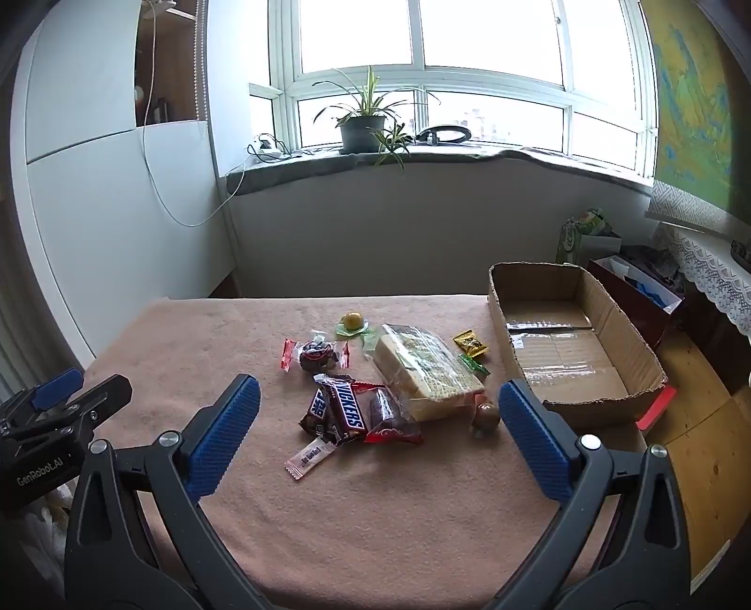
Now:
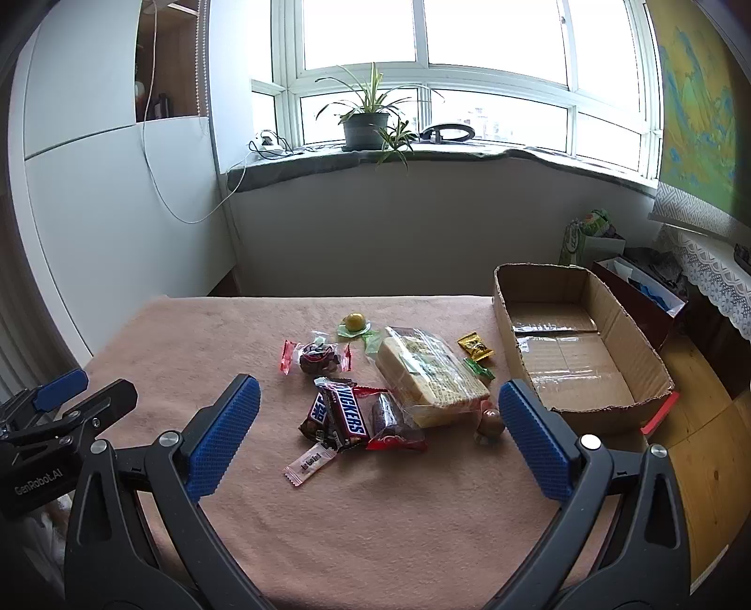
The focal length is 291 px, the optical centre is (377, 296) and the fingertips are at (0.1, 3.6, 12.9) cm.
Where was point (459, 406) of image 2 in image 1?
[454, 400]
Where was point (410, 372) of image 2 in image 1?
[406, 368]
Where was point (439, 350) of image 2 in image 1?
[435, 347]
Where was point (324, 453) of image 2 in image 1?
[324, 447]
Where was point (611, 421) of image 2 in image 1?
[604, 413]
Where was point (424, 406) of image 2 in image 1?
[420, 400]
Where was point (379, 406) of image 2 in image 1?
[376, 401]
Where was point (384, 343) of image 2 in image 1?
[381, 340]
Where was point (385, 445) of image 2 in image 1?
[382, 438]
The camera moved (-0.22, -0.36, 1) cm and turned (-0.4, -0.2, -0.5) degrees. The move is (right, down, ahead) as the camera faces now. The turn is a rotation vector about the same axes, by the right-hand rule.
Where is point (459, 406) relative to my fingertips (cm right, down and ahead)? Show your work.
In image 1: (454, 400)
Lens distortion: small
With the camera's turn undone = (454, 400) rotated by (0.4, 0.2, 0.5) degrees = (454, 398)
Parallax in y = 398 − 406 = -8 px, too small to triangulate
Depth by eye ≈ 22.6 cm
Right of the camera ≈ 7.0 cm
Down from the camera ≈ 9.3 cm
Offset = (right, down, depth) − fingertips = (7.0, 9.3, 22.6) − (0.1, 3.6, 12.9) = (6.9, 5.7, 9.7) cm
Between the fingers? no
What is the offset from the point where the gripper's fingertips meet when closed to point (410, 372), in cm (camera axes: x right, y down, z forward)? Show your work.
In image 1: (406, 368)
Lens distortion: small
With the camera's turn undone = (406, 368) rotated by (0.4, 0.2, 0.5) degrees = (406, 366)
Parallax in y = 366 − 372 = -6 px, too small to triangulate
Depth by eye ≈ 24.6 cm
Right of the camera ≈ 2.9 cm
Down from the camera ≈ 6.6 cm
Offset = (right, down, depth) − fingertips = (2.9, 6.6, 24.6) − (0.1, 3.6, 12.9) = (2.8, 3.0, 11.7) cm
Between the fingers? no
